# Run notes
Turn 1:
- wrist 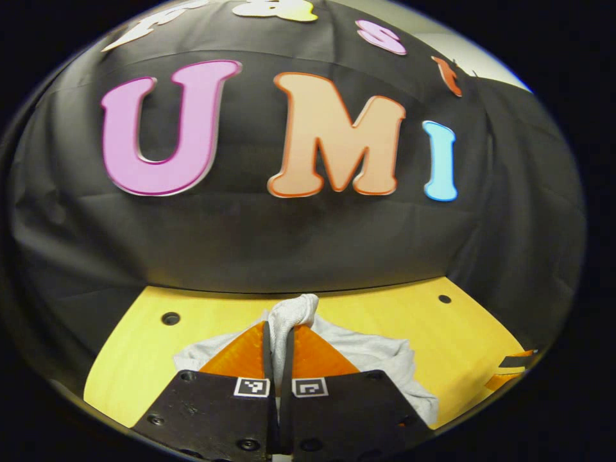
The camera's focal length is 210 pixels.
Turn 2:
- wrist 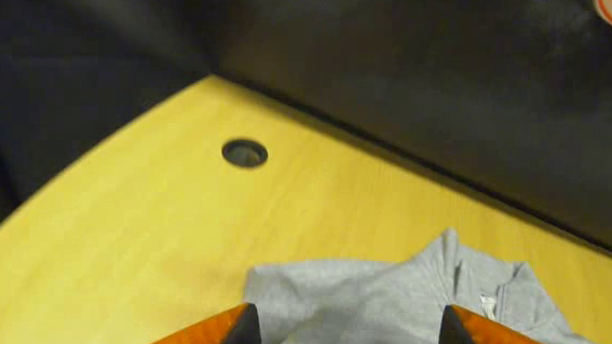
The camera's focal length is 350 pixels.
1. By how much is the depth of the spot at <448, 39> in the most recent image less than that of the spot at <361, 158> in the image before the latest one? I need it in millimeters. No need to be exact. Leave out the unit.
120
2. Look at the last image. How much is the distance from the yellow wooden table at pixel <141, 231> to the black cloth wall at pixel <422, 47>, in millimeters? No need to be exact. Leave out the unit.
318
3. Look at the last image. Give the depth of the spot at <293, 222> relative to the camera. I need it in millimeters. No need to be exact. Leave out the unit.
329
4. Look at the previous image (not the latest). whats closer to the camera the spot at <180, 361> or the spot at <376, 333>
spot at <180, 361>
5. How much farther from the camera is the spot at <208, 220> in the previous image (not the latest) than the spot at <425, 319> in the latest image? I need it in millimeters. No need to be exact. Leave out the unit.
123
